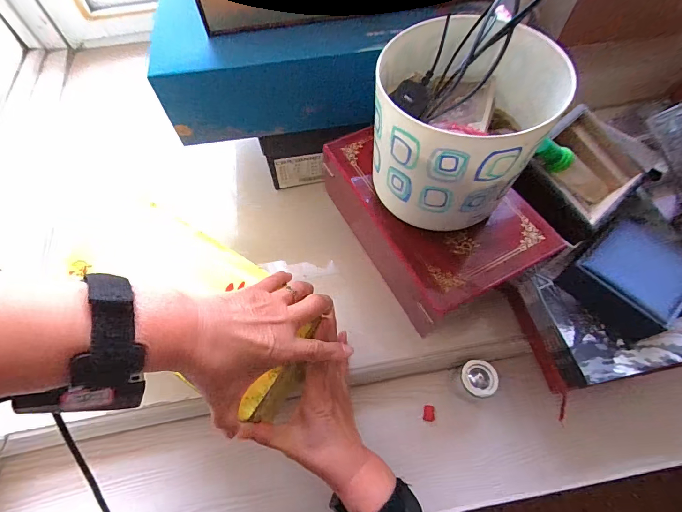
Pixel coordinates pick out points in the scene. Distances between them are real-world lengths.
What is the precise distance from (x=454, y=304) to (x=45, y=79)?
81.6 centimetres

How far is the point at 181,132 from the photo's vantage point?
0.397 metres

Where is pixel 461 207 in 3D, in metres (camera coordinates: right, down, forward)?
(0.097, -0.039, 0.283)

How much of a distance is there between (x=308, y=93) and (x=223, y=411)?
1.065 ft

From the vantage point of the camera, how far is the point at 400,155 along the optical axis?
26.0 centimetres

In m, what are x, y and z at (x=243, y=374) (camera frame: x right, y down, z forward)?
(-0.075, 0.091, 0.269)

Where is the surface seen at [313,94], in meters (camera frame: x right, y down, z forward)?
(-0.031, -0.177, 0.385)

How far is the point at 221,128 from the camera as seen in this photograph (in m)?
0.408

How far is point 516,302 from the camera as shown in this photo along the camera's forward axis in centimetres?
42.9

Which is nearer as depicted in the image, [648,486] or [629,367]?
[629,367]

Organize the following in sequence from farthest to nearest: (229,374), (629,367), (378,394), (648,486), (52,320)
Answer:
(648,486), (378,394), (629,367), (229,374), (52,320)

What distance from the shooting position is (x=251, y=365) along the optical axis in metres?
0.268

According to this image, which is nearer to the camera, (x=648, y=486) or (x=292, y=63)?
(x=292, y=63)

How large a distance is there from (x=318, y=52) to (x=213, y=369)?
0.311 m

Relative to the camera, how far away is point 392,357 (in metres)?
0.455

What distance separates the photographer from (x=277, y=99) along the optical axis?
388mm

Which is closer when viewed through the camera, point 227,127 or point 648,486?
point 227,127

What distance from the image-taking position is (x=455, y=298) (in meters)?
0.300

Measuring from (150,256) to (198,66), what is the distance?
0.276 meters

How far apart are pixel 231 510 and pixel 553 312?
0.427 m

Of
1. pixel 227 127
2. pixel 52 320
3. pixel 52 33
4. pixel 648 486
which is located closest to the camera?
pixel 52 320

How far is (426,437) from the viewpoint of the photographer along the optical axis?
43.3 cm

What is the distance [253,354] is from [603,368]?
0.330 meters
